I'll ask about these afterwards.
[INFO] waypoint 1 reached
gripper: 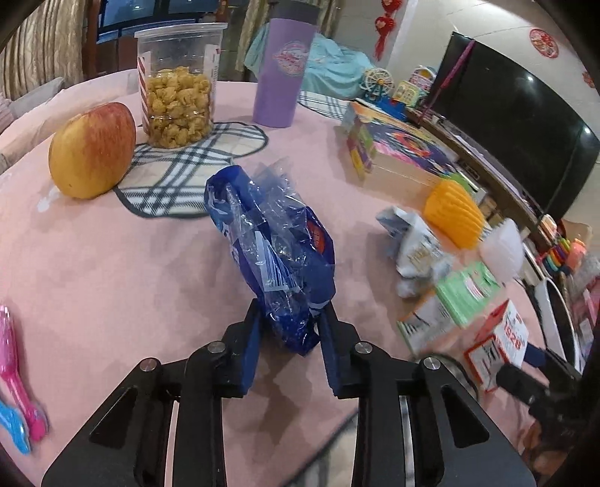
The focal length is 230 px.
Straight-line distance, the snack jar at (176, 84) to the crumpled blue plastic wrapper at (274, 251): 224 mm.
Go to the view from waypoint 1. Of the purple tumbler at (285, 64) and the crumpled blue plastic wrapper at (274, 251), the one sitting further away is the purple tumbler.
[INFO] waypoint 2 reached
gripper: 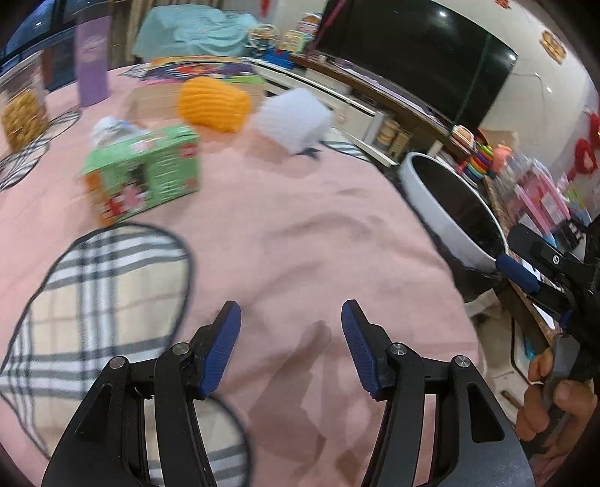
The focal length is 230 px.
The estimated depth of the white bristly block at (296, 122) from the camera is 200 mm.
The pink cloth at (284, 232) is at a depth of 168 mm.
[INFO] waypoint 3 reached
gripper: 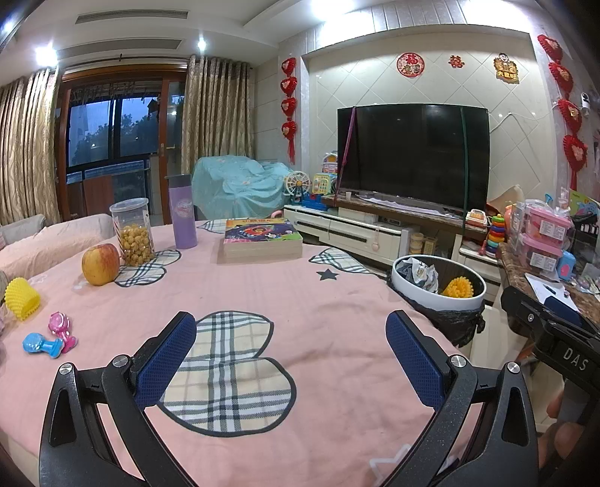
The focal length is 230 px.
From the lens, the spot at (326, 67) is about 1810 mm away.
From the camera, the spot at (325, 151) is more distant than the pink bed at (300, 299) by 1742 mm.
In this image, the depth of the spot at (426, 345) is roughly 74 mm.
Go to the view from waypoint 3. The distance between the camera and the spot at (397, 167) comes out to 1442 mm.
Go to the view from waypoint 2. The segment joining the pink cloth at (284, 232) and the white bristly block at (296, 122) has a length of 115 mm.
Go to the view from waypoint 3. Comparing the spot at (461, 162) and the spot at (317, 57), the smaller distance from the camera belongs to the spot at (461, 162).
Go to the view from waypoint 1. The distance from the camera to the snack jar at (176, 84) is 181 mm.
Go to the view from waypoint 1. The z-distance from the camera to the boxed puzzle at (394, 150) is 233 mm.
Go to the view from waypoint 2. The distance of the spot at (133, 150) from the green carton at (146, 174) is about 20 mm.
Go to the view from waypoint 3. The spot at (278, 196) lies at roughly 2131 mm from the camera.
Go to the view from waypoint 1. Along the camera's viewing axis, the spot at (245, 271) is 105 mm out.
